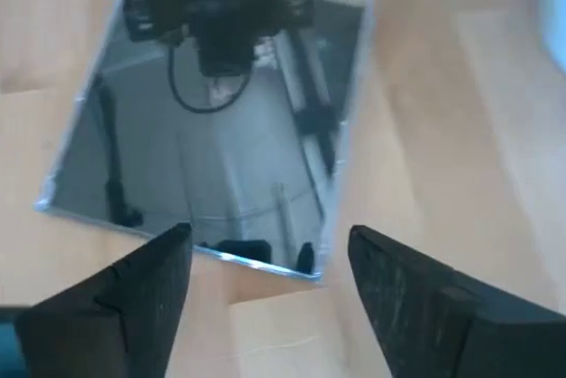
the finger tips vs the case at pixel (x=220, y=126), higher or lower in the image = lower
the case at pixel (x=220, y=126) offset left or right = left by 1.9 centimetres
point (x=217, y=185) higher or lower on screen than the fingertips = higher
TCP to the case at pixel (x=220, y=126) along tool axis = 6.6 centimetres
